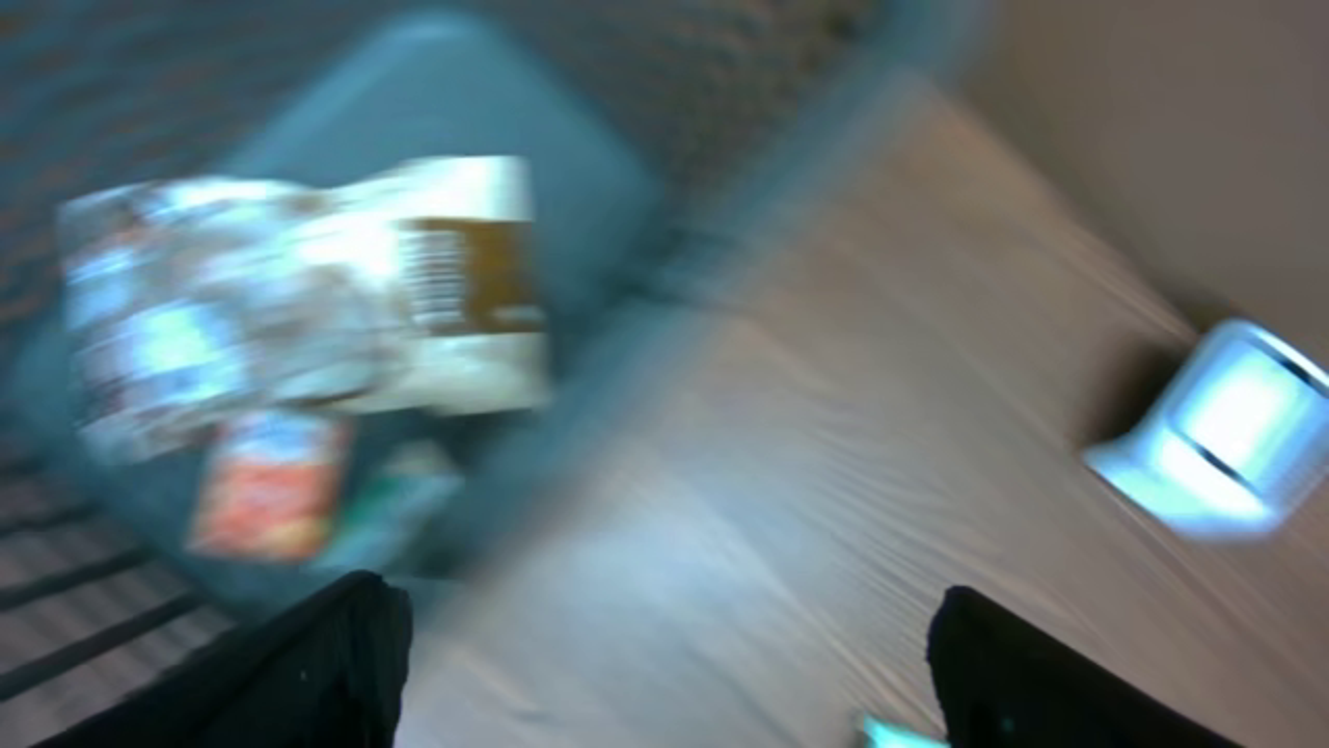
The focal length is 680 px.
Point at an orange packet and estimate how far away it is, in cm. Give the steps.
Location: (275, 470)
Opposite edges: (256, 558), (283, 409)
Apparent size = √((283 − 256)² + (558 − 409)²) = 151 px
Physical size ≈ 7.9 cm
Distance = focal length × physical size / apparent size = 680 × 7.9 / 151 = 35.6 cm
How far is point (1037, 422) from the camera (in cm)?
51.0
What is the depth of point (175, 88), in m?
0.33
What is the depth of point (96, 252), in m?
0.35
